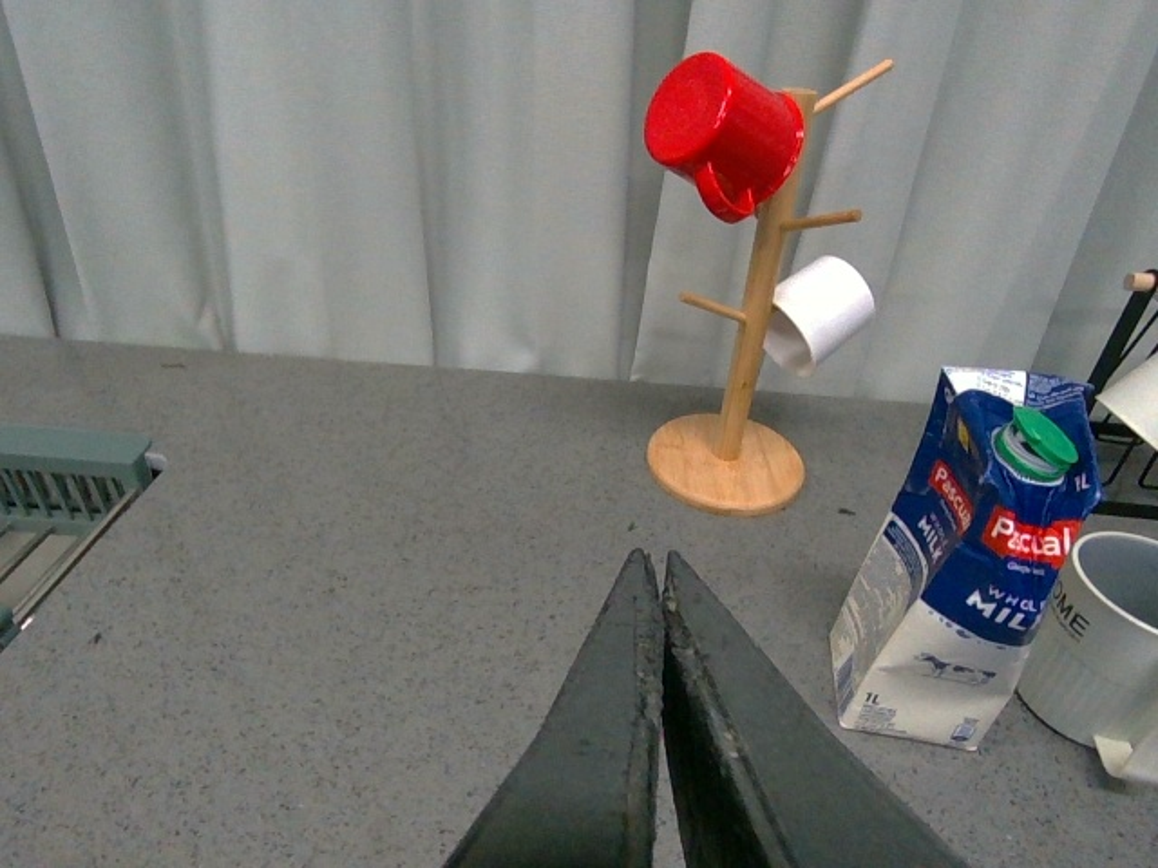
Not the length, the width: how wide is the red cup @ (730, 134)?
65 millimeters

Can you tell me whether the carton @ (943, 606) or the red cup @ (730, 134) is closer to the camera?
The carton

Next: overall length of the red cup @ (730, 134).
92 millimeters

